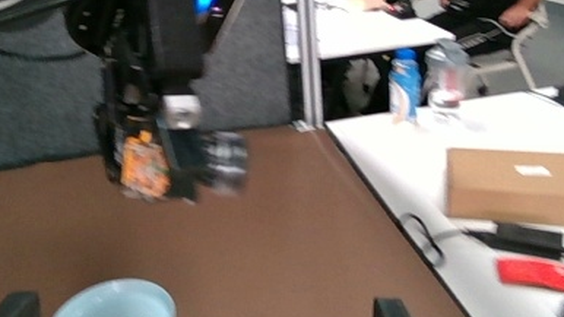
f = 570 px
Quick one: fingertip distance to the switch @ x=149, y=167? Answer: Roughly 0.215 meters.
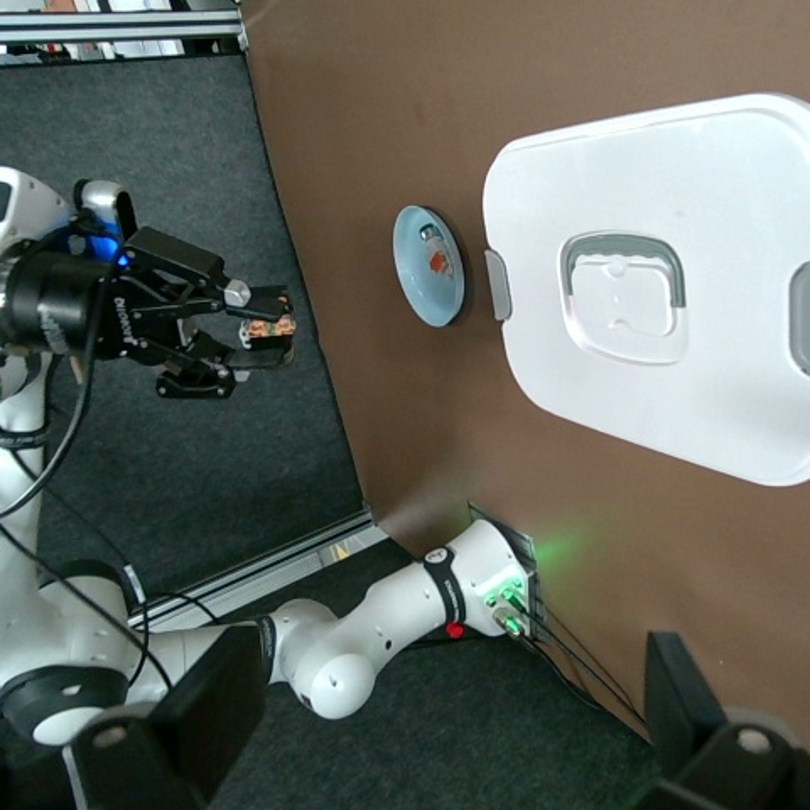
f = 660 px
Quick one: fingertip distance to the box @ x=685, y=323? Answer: Roughly 0.323 meters.
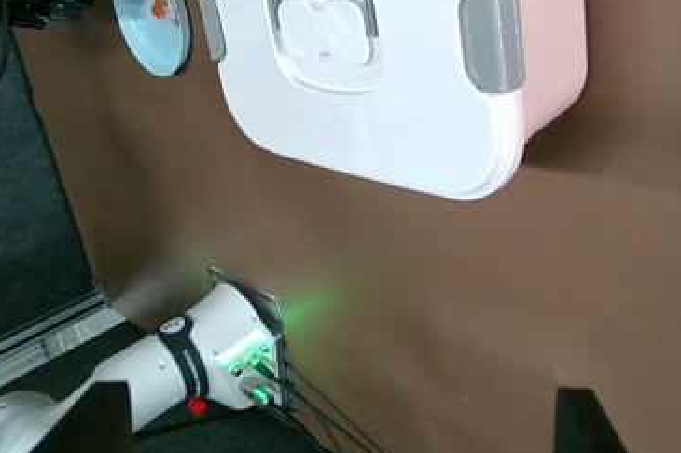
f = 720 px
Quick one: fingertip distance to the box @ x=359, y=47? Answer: Roughly 0.383 meters.
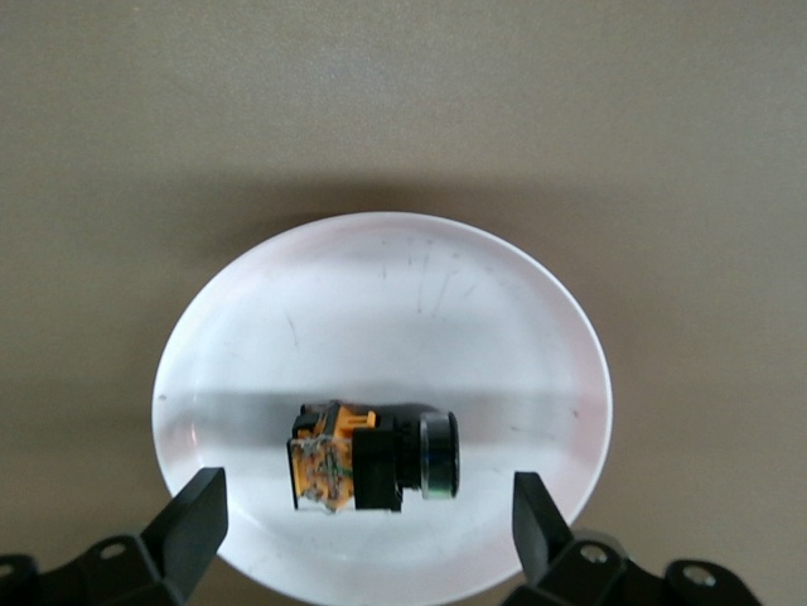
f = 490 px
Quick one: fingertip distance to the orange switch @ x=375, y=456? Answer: Roughly 0.025 meters.
